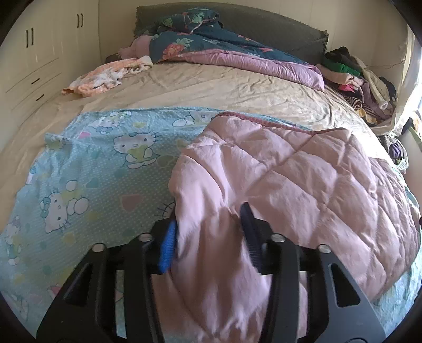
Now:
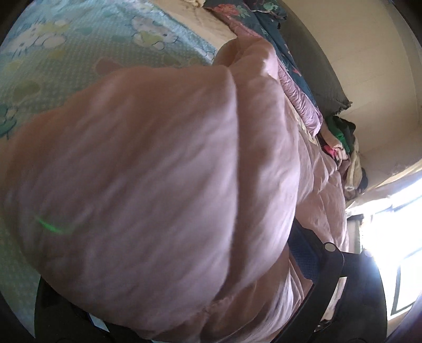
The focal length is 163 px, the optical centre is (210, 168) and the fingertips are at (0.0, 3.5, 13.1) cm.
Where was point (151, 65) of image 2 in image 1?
[155, 176]
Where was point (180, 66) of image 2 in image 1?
[173, 158]
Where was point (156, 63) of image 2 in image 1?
[157, 172]
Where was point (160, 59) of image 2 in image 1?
[157, 166]
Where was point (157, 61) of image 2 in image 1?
[157, 170]
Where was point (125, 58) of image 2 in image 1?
[136, 186]
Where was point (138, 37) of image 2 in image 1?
[130, 157]
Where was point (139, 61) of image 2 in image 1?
[146, 181]
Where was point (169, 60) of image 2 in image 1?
[163, 161]
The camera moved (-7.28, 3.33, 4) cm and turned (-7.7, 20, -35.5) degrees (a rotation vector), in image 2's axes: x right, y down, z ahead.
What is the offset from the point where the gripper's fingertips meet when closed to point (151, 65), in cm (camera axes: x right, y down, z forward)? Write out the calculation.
Same point in image 1: (155, 176)
Lens distortion: too large to triangulate
Depth ≈ 16.1 cm
Right of the camera ≈ -7.2 cm
Down from the camera ≈ -12.6 cm
Offset = (right, down, depth) - fingertips = (-7.2, -12.6, 16.1) - (0.0, 3.5, 13.1) = (-7.2, -16.1, 3.0) cm
Between the fingers? no
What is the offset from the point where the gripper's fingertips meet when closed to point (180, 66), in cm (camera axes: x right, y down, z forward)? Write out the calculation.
Same point in image 1: (173, 158)
Lens distortion: too large to triangulate
Depth ≈ 19.5 cm
Right of the camera ≈ -4.4 cm
Down from the camera ≈ -14.3 cm
Offset = (right, down, depth) - fingertips = (-4.4, -14.3, 19.5) - (0.0, 3.5, 13.1) = (-4.4, -17.8, 6.4) cm
Between the fingers? no
